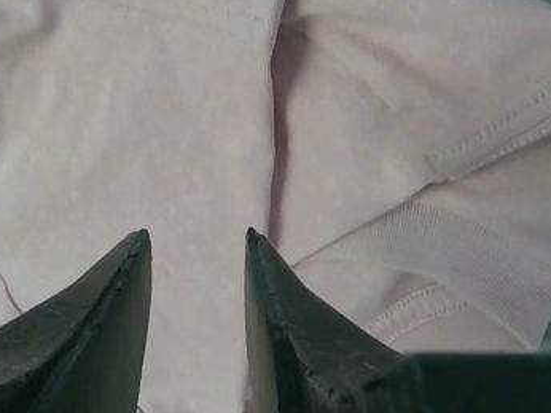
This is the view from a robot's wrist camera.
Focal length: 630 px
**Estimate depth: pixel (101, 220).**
25.6 cm

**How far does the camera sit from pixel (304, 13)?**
19.0 cm

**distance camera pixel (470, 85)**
17.1 cm

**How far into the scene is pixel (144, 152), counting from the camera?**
23.6 cm

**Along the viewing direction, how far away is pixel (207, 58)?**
20.9 cm

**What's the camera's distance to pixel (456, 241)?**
19.8 cm

